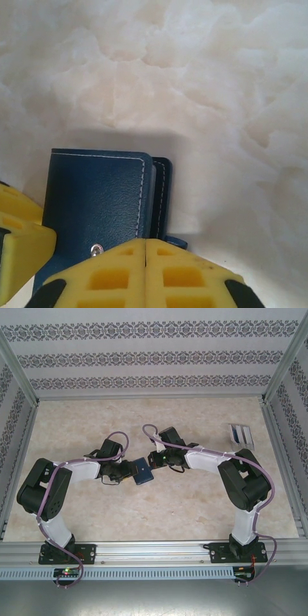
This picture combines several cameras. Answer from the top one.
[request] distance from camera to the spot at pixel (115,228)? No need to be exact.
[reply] roughly 12 cm
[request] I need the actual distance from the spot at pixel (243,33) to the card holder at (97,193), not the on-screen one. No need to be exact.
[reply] roughly 11 cm
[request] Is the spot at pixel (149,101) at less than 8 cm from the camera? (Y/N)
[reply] N
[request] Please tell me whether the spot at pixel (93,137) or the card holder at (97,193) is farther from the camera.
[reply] the spot at pixel (93,137)
